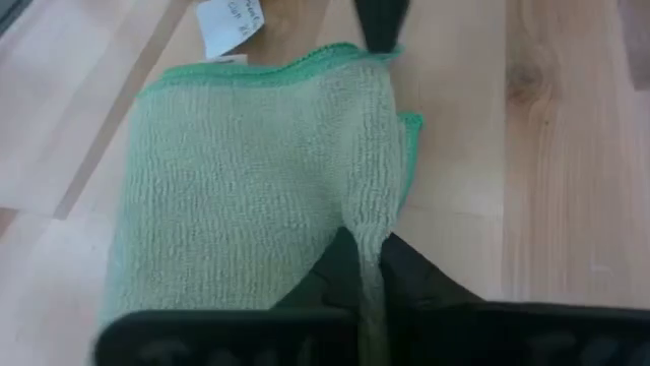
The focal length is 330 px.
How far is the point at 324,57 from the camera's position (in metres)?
0.13

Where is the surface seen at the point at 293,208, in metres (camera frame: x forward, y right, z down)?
(0.116, -0.012, 0.009)

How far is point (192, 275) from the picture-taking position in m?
0.11

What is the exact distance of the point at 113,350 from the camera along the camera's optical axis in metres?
0.04

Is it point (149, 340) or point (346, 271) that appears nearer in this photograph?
point (149, 340)

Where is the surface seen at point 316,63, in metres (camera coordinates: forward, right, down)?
(0.134, -0.004, -0.049)

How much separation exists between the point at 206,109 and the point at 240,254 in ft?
0.21

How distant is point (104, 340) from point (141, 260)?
85 mm

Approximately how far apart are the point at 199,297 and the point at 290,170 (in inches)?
2.07

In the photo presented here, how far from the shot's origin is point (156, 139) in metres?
0.13

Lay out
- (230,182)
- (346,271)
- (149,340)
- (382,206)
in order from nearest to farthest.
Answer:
(149,340) → (346,271) → (382,206) → (230,182)

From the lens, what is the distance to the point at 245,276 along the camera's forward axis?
0.355ft

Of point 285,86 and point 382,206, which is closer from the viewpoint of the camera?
point 382,206

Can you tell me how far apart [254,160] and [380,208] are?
0.176 ft

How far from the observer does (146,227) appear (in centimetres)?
11.6

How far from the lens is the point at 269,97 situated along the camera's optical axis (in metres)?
0.14

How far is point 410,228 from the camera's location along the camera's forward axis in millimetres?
123

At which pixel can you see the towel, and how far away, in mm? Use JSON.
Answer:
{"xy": [255, 193], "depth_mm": 120}
